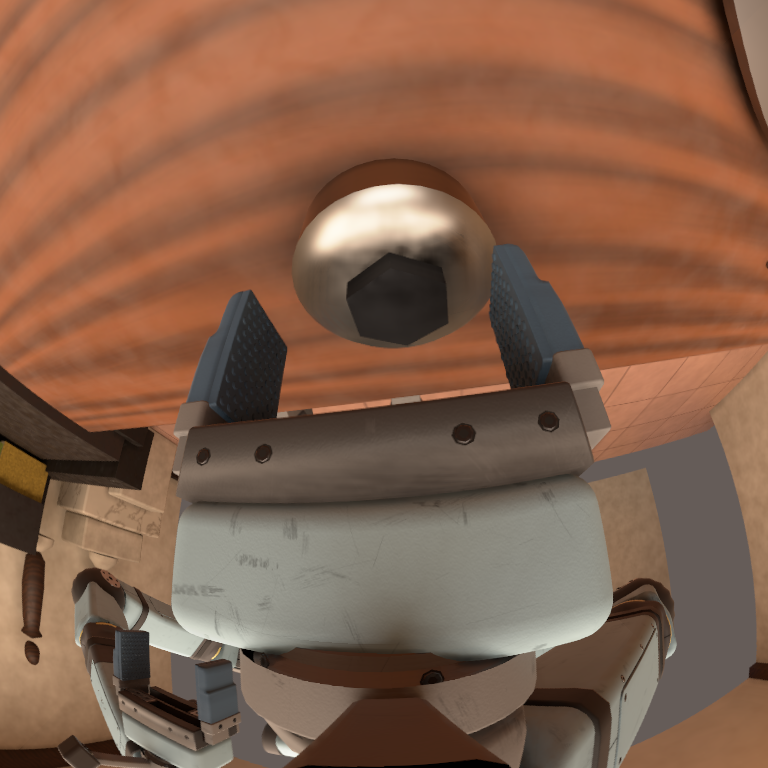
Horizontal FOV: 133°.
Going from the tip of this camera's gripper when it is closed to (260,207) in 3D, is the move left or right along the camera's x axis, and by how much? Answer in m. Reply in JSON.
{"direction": "left", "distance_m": 0.061}

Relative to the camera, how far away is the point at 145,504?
1.881 meters

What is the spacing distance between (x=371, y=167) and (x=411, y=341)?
84 millimetres

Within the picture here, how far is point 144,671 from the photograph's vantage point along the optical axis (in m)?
0.168

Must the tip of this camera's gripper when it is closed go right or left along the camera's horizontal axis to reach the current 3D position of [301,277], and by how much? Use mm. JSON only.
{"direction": "left", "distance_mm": 34}

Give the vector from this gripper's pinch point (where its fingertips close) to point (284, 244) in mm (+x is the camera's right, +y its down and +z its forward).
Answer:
(-52, -44, 40)

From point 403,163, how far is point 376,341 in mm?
92

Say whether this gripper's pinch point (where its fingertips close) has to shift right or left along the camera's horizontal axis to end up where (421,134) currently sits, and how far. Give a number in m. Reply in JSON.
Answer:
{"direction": "right", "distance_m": 0.020}

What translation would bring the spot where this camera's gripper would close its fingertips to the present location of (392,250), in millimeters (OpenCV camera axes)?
(7, -21, 0)

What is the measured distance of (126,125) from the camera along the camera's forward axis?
9.0 centimetres

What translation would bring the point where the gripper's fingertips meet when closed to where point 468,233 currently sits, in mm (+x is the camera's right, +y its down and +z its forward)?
(38, -28, -4)

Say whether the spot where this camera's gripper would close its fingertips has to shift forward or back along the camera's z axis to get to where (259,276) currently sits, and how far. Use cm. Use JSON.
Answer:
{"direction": "forward", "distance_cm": 5.8}

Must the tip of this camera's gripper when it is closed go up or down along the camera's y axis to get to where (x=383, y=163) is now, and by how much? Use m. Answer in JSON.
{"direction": "up", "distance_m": 0.066}

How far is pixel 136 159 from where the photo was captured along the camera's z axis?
0.107 m

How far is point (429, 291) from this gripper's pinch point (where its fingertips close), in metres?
0.022

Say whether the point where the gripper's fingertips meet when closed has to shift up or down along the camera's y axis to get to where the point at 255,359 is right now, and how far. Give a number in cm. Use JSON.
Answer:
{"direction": "down", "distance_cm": 2.4}

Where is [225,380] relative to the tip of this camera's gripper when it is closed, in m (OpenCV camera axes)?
(-0.047, 0.032, -0.031)

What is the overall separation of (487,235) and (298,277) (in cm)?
8.7

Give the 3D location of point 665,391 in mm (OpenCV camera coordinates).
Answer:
(2207, 59, 1943)

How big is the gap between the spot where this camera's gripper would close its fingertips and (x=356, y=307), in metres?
0.013
